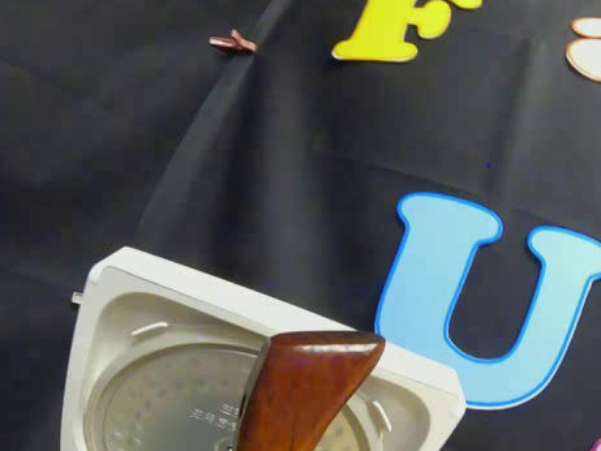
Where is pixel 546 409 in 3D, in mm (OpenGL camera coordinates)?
(335, -253, -432)

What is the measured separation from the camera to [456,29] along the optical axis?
2.215ft

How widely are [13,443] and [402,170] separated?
1028 mm

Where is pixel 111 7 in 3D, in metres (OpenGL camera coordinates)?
(-0.389, 0.575, -0.742)

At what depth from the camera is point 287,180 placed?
2.195 ft

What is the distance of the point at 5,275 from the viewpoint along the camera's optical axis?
28.02 inches

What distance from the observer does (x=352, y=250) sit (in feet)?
2.030

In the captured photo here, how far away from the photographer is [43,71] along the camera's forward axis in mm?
698

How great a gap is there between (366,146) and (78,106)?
0.588m

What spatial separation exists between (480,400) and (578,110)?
53.6 centimetres

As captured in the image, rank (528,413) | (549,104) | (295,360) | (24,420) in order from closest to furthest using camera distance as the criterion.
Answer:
1. (295,360)
2. (528,413)
3. (549,104)
4. (24,420)

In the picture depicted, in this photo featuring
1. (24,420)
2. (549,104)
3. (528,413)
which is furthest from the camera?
(24,420)

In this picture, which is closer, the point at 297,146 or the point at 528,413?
the point at 528,413

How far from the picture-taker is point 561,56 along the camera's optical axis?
58.8 cm

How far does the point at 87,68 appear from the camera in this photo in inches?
29.86

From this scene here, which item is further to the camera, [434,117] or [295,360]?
[434,117]

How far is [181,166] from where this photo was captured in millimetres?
722

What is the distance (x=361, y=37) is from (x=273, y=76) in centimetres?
19.0

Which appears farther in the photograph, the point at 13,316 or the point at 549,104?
the point at 13,316

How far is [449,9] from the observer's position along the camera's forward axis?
0.691m

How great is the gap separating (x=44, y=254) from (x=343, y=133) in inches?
24.84

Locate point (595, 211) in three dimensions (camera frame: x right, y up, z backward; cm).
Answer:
(42.5, 4.5, -49.6)

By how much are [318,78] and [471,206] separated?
36.5cm
